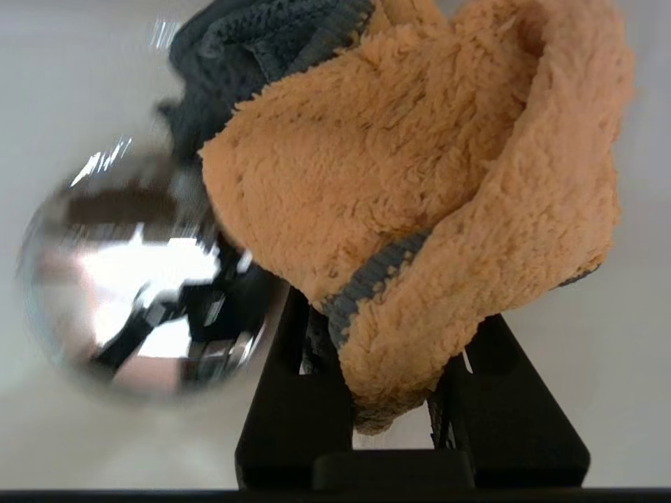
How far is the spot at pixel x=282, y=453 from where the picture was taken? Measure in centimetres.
about 7.0 cm
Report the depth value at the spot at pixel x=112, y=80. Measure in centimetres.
about 13.6 cm
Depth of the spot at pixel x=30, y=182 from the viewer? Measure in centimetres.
about 14.1 cm
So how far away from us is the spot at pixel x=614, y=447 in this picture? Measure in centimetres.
about 14.3 cm
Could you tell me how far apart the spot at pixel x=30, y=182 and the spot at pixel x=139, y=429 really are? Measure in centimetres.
about 8.8 cm
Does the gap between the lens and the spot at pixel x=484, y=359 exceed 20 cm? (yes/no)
no
